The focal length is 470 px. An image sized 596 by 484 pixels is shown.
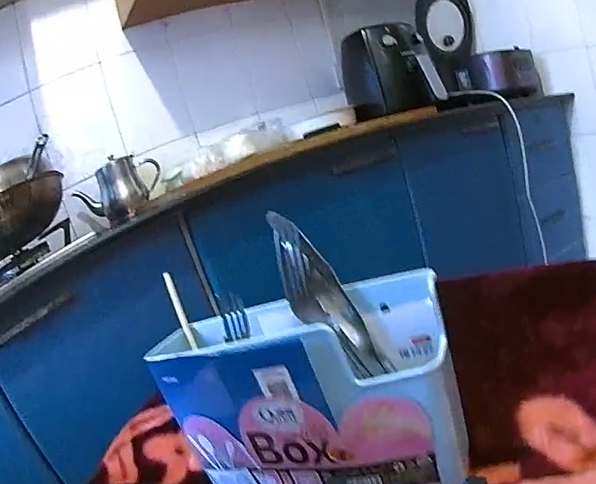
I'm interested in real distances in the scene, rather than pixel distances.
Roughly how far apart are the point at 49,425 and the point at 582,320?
0.737 meters

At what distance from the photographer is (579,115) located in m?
1.285

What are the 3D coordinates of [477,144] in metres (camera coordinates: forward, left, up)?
(1.089, -0.427, 0.262)

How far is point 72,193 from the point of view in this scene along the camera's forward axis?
1.101 metres

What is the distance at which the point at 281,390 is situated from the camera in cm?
24.0

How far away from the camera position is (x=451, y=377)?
0.831ft

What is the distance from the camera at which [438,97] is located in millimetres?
1143

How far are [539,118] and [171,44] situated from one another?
107.8 centimetres

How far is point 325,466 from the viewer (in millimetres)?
248

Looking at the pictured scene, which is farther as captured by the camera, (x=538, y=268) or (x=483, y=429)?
(x=538, y=268)

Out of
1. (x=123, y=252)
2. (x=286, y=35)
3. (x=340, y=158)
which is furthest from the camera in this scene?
(x=286, y=35)

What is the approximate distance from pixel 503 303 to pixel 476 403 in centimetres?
16.6

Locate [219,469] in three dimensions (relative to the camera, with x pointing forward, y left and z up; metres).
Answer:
(0.290, 0.060, -0.151)

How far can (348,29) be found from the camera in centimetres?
148.9

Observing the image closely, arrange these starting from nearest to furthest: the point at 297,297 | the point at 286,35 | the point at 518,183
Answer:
the point at 297,297
the point at 518,183
the point at 286,35

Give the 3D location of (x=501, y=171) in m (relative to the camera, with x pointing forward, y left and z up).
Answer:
(1.141, -0.521, 0.210)

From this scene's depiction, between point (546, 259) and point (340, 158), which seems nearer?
point (340, 158)

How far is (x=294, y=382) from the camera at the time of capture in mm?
235

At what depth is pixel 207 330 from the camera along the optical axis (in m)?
0.339

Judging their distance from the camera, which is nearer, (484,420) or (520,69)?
(484,420)

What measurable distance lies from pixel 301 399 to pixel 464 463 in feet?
0.370

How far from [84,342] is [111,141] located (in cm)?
66.9

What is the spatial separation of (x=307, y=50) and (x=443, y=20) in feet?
1.528
